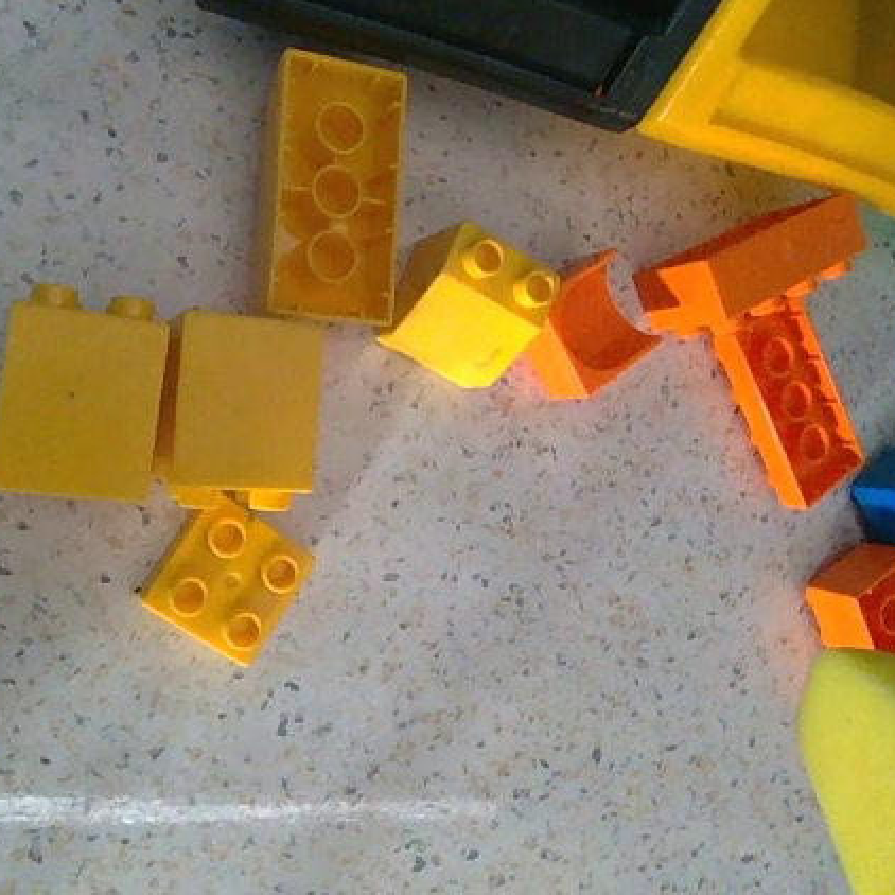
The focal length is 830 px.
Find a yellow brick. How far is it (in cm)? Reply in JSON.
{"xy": [225, 582], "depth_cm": 20.0}
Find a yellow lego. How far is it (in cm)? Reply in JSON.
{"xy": [476, 300], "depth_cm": 20.7}
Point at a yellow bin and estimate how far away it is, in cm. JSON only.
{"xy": [876, 58], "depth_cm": 28.4}
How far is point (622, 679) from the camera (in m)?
0.253
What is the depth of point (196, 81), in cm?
21.0
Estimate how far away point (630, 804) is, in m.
0.253
